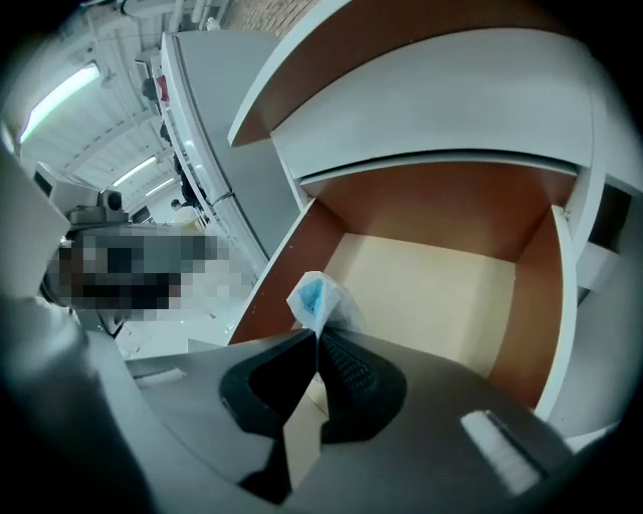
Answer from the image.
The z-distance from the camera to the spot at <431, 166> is 9.3 cm.
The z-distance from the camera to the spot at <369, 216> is 21.2 cm.
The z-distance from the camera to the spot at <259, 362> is 6.0 cm.
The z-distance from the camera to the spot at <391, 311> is 18.3 cm.
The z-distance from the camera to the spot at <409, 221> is 17.1 cm.
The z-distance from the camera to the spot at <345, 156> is 13.8 cm.
